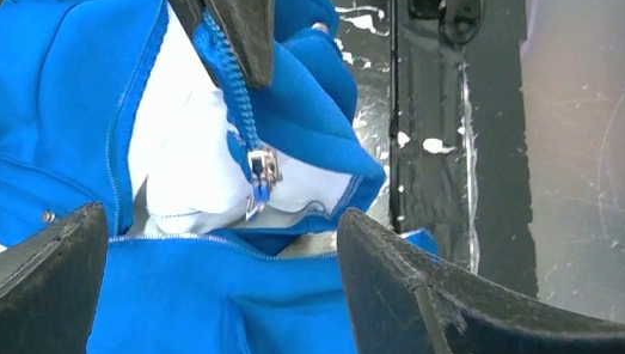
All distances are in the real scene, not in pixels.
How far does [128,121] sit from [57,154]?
0.07 m

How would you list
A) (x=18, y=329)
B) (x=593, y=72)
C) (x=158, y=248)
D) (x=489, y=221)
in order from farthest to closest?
(x=593, y=72) → (x=489, y=221) → (x=158, y=248) → (x=18, y=329)

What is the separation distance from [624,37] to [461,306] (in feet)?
1.87

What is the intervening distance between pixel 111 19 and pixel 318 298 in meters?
0.27

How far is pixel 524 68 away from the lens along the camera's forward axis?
53.0cm

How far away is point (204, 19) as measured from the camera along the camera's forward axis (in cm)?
14.9

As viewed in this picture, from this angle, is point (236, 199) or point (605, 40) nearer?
point (236, 199)

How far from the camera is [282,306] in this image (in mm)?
402

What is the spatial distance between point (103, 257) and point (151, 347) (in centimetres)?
28.8

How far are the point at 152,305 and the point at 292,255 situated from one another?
0.413ft

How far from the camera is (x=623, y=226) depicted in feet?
1.67

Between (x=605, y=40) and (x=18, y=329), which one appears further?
(x=605, y=40)

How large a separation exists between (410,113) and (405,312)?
0.42 m

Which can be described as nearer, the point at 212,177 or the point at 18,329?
the point at 18,329

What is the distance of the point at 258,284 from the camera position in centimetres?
40.1

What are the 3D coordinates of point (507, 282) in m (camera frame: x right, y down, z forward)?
(0.164, 0.090, 0.478)

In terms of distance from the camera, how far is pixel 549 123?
0.52 m

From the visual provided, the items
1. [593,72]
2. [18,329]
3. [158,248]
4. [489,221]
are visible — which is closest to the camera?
[18,329]

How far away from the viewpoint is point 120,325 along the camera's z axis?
38.9 centimetres

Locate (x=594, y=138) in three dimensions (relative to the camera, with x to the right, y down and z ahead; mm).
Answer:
(258, -37, 524)

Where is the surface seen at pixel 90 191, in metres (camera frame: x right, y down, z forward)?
(-0.180, 0.013, 0.398)

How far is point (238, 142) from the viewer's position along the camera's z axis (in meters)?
0.17

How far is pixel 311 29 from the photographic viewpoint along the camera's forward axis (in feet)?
1.03
